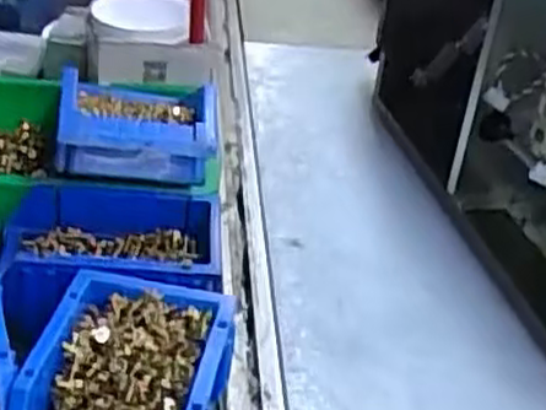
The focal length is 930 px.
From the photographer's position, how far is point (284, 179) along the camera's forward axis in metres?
0.880

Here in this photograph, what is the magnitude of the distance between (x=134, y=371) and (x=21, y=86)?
13.57 inches

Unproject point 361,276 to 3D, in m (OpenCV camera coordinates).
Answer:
(0.071, 0.058, 0.758)

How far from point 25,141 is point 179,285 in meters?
0.270

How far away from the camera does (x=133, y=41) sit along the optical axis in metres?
0.795

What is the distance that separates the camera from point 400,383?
66.6 centimetres

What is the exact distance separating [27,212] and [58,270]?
9.1 centimetres

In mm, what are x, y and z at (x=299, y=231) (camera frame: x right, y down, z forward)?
(23, 23, 803)

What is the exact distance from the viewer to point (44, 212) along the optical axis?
665 mm

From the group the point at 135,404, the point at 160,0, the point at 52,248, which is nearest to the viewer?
the point at 135,404

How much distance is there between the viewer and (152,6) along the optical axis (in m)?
0.848

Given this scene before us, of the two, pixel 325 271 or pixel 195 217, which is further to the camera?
pixel 325 271

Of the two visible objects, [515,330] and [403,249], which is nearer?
[515,330]

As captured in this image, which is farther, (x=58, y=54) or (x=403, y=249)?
(x=58, y=54)

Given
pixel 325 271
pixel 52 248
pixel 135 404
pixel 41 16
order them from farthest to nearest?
pixel 41 16
pixel 325 271
pixel 52 248
pixel 135 404

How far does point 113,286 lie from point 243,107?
1.426ft

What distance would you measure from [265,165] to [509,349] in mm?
305

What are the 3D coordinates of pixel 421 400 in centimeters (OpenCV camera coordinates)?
(10.3, 13.6, 65.0)

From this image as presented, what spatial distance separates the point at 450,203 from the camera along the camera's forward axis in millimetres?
838

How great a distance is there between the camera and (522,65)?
2.489 feet

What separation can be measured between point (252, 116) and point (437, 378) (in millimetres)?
383

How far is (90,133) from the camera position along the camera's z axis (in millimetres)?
634

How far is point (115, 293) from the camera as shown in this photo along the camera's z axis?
0.571 m
